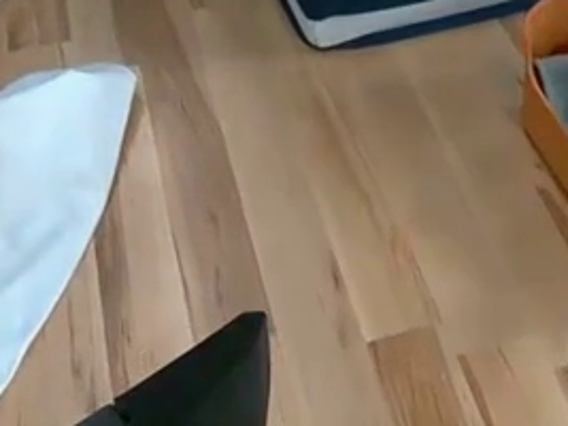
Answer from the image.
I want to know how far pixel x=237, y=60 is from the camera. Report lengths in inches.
19.7 in.
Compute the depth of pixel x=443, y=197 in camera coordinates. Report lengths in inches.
16.6 in.
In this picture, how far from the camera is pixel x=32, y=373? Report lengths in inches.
14.6 in.
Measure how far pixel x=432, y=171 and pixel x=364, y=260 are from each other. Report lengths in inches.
3.2 in.
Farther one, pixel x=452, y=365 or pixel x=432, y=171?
Pixel x=432, y=171.
